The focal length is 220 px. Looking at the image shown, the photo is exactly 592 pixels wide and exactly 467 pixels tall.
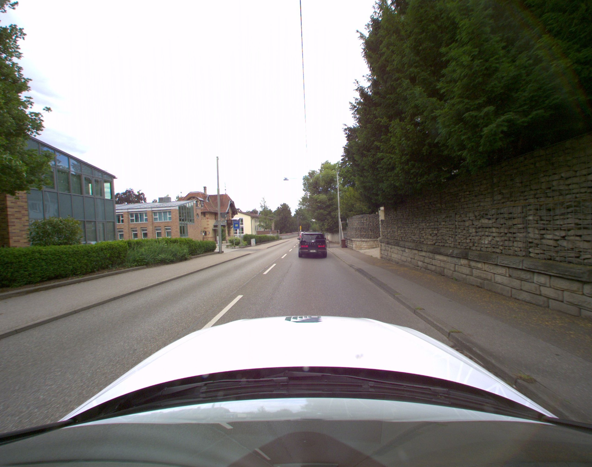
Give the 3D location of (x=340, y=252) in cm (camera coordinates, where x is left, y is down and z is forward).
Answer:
(-319, 161, 1736)

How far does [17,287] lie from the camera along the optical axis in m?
6.78

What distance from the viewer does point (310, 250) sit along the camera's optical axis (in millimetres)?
13938

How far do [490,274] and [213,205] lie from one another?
48924mm

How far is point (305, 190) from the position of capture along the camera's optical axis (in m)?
34.3

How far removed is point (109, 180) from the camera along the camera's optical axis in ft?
52.3

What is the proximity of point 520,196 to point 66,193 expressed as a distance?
67.2 ft

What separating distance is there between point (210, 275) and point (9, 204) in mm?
10598

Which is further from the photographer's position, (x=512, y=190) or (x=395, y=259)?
(x=395, y=259)

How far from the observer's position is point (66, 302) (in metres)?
5.74

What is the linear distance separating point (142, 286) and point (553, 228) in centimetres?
1038

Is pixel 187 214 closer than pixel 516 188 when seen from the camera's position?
No

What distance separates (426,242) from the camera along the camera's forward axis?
7.79m

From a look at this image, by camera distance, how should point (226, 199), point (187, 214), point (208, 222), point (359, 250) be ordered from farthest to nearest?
1. point (226, 199)
2. point (208, 222)
3. point (187, 214)
4. point (359, 250)

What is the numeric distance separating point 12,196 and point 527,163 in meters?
19.2

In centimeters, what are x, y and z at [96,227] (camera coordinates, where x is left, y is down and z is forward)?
(1362, -31, 1477)

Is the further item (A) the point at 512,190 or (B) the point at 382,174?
(B) the point at 382,174

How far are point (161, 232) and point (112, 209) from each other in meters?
17.6

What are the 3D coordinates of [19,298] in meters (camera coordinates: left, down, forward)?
(7.87, 1.84, 6.21)

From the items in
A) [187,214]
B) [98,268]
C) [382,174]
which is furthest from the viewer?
[187,214]

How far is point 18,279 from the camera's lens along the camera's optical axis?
22.4 feet

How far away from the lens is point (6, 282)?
6.55 meters

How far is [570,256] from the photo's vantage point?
357 centimetres
